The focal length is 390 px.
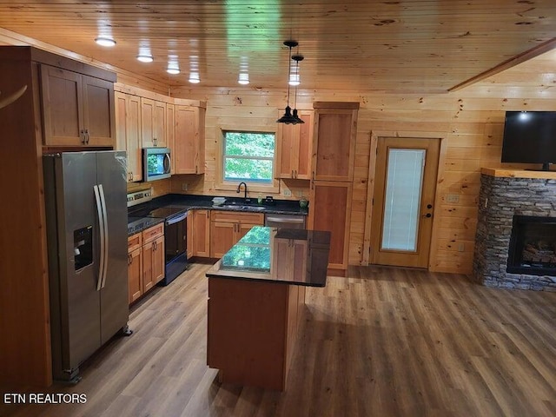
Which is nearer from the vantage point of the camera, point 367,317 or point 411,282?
point 367,317

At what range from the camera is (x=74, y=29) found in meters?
2.96

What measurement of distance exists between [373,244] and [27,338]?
4.62m

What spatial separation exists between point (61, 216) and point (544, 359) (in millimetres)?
4141

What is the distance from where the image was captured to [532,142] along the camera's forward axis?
5.11 meters

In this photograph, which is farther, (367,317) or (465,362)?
(367,317)

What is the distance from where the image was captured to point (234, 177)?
20.2ft

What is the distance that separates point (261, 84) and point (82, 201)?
11.2ft

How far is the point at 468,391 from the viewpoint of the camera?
2.93m

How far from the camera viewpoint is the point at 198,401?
270cm

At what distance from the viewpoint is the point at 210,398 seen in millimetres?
2738

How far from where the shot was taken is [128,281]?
3613mm

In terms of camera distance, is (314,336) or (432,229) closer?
(314,336)

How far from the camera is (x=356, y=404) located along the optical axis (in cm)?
273

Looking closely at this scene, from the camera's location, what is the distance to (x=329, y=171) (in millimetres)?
5207

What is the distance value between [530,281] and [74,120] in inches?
223

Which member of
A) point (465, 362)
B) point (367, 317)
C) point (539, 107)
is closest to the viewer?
point (465, 362)

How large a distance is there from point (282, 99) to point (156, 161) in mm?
2089

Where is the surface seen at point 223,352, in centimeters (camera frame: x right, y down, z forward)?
(-40, 107, 288)

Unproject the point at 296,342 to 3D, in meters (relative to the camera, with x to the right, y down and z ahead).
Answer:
(0.17, 1.23, 3.56)

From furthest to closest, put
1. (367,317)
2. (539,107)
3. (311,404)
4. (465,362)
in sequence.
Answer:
(539,107), (367,317), (465,362), (311,404)

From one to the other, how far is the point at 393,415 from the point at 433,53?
9.37 ft

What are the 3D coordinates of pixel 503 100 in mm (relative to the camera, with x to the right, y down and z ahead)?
(3108, -1491, 5332)
